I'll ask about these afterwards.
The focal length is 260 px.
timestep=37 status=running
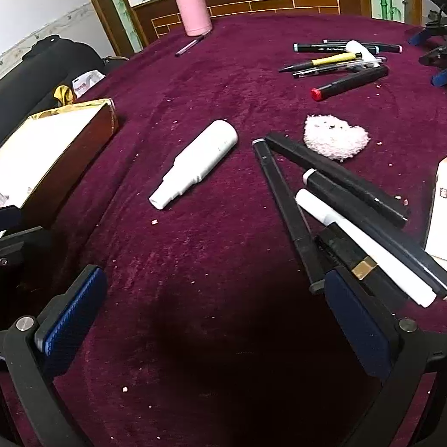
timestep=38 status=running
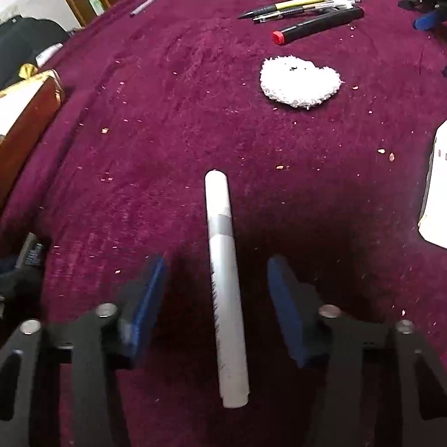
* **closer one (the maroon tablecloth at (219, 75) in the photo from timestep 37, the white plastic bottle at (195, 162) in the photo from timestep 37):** The white plastic bottle
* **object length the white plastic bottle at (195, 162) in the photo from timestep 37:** 10 cm
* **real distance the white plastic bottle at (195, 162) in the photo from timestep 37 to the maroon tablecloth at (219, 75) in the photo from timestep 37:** 22 cm
